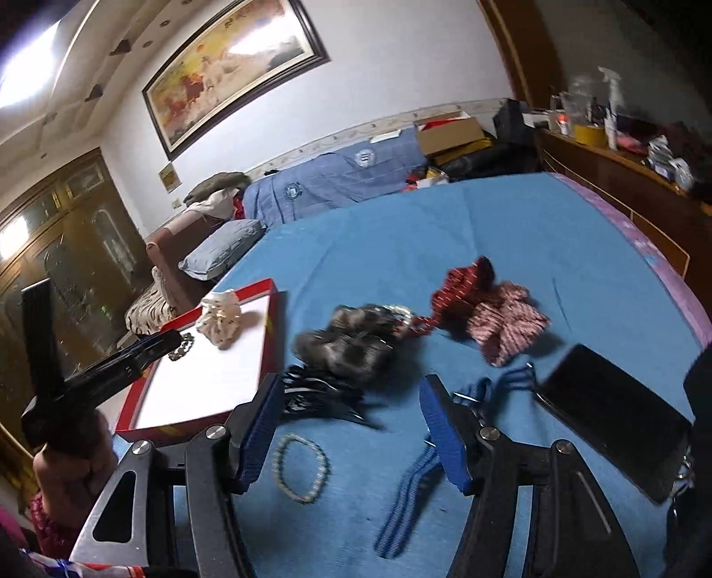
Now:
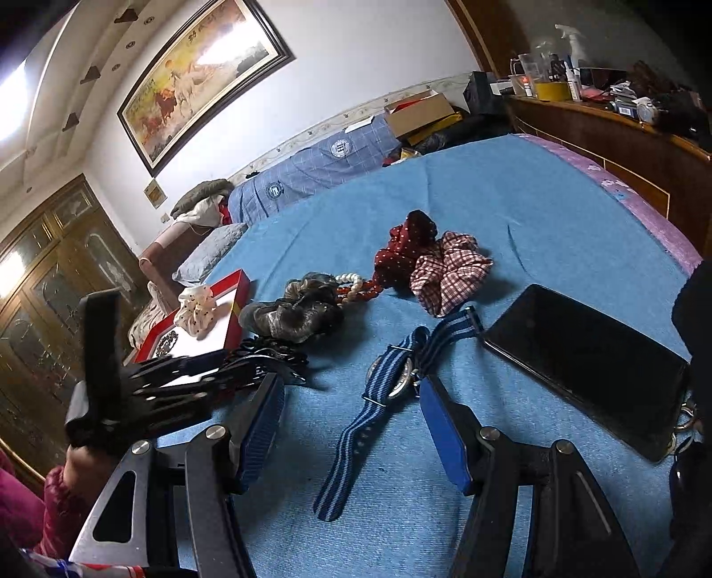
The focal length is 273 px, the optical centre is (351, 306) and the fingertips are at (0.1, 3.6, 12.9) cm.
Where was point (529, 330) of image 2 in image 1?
[575, 388]
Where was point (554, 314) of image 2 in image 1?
[595, 375]
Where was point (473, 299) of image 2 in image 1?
[527, 352]
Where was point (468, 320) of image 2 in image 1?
[527, 375]
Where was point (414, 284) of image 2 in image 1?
[475, 332]
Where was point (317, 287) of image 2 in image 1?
[375, 321]
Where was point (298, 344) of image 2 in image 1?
[359, 382]
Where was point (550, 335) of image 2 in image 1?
[591, 394]
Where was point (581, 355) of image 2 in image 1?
[614, 413]
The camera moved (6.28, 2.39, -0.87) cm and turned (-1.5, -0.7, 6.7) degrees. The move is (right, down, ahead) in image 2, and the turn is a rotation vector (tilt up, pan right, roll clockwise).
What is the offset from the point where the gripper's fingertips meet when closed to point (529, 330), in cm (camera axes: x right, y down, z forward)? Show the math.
In image 1: (575, 388)
Lens distortion: too large to triangulate
Depth by eye ~ 16.9 cm
Right of the camera ~ 13.0 cm
Down from the camera ~ 1.8 cm
Offset = (right, down, depth) - fingertips = (13.0, 1.8, 16.9) - (0.1, 3.6, 12.9) = (12.9, -1.8, 4.0) cm
Would closing now pinch that exact spot? no
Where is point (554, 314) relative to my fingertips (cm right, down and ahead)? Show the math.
In image 1: (595, 375)
Lens distortion: too large to triangulate
Depth by eye ~ 16.6 cm
Right of the camera ~ 15.5 cm
Down from the camera ~ 0.6 cm
Offset = (right, down, depth) - fingertips = (15.5, 0.6, 16.6) - (0.1, 3.6, 12.9) = (15.4, -3.0, 3.7) cm
Would closing now pinch that exact spot? no
